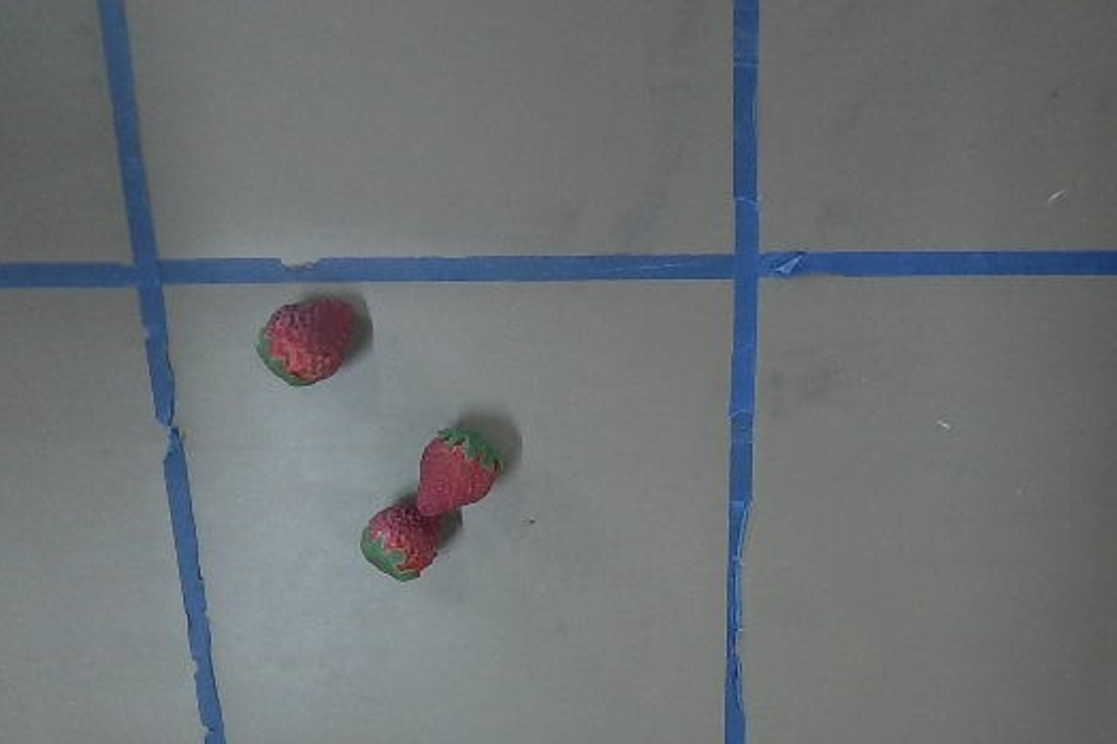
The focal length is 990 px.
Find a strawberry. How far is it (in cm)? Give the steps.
Location: (305, 335)
Edge pixels: (285, 380), (325, 298)
Apparent size = sqrt((325 - 285)^2 + (380 - 298)^2) = 91 px
Real size: about 3.7 cm
Distance = focal length * real size / apparent size = 990 * 3.7 / 91 = 40.3 cm
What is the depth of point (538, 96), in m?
0.39
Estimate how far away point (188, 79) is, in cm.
38.1
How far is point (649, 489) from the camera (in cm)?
43.4
